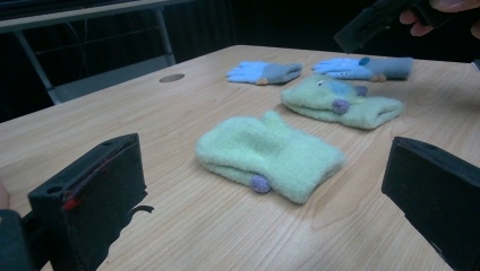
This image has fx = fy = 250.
Is less or more of the fuzzy pale green glove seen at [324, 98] found on the photo's left half than on its right half? -> Less.
Reading the photo row by row from the top, which of the mitten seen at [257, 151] or the fuzzy pale green glove would you reach first? -> The fuzzy pale green glove.
Suppose the robot wants the fuzzy pale green glove dead centre in its view. Should it rotate the camera left or right? -> Right.
